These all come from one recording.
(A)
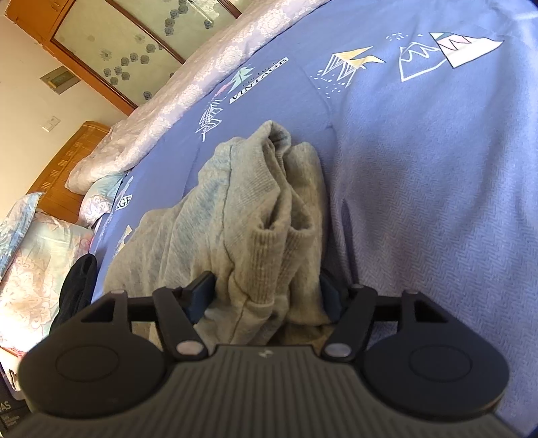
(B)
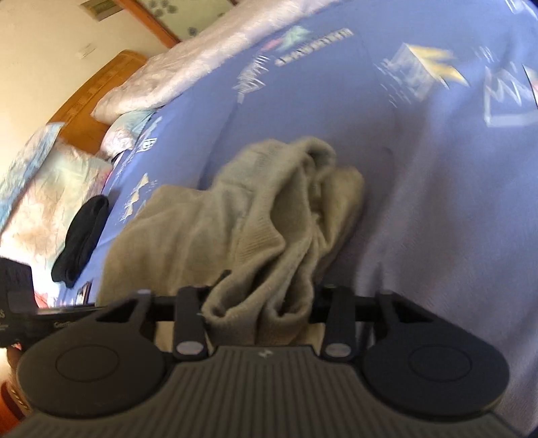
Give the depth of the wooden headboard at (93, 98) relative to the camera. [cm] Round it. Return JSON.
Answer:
{"value_cm": 114}
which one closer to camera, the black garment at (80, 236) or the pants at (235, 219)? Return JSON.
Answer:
{"value": "pants"}
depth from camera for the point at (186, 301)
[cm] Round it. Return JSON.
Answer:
{"value_cm": 8}
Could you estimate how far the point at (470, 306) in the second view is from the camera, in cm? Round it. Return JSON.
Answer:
{"value_cm": 10}
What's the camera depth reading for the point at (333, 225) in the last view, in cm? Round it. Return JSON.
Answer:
{"value_cm": 14}
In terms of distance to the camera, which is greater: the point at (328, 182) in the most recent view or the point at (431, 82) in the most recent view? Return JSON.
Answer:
{"value": "point at (431, 82) in the most recent view"}
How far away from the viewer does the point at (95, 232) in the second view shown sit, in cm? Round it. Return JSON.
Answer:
{"value_cm": 57}
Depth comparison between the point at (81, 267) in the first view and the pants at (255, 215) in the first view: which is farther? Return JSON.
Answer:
{"value": "point at (81, 267) in the first view"}
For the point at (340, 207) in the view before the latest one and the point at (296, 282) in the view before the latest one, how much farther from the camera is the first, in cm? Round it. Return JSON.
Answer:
{"value_cm": 5}
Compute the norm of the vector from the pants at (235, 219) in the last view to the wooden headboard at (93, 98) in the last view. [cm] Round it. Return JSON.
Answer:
{"value_cm": 160}
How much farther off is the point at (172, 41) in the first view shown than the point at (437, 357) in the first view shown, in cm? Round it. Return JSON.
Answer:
{"value_cm": 164}
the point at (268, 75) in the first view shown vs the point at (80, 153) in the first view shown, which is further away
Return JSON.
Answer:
{"value": "point at (80, 153) in the first view shown"}
